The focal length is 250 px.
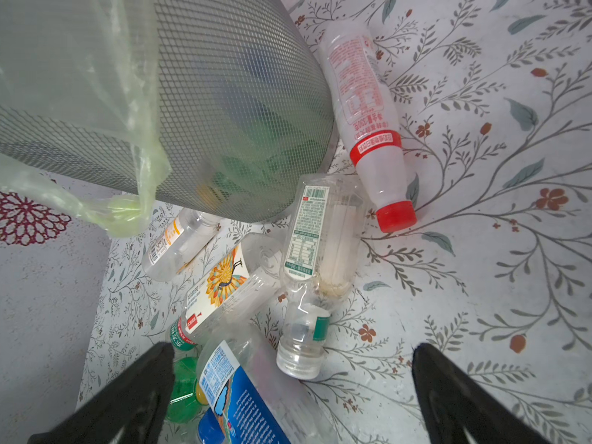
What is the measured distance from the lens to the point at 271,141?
22.2 centimetres

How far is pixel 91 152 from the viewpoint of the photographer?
152 mm

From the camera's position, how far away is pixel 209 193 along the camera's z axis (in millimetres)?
227

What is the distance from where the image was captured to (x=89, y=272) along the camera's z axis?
65.4 centimetres

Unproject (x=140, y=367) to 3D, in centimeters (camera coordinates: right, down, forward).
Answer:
(-4.9, 4.2, 7.8)

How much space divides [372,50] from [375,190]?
133mm

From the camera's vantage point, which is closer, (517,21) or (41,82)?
(41,82)

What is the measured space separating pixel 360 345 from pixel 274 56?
0.240 metres

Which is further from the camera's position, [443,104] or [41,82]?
[443,104]

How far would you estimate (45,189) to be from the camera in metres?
0.153

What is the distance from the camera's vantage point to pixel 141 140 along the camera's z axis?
0.139 meters

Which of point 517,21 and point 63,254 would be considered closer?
point 517,21

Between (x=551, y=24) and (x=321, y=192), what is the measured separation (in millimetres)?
218

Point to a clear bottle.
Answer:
[311,250]

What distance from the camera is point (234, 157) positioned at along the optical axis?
0.685 feet

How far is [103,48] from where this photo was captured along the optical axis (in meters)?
0.110

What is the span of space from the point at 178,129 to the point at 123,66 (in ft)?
0.159

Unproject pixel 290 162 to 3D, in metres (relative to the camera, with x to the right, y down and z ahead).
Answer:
(-0.006, -0.056, 0.250)
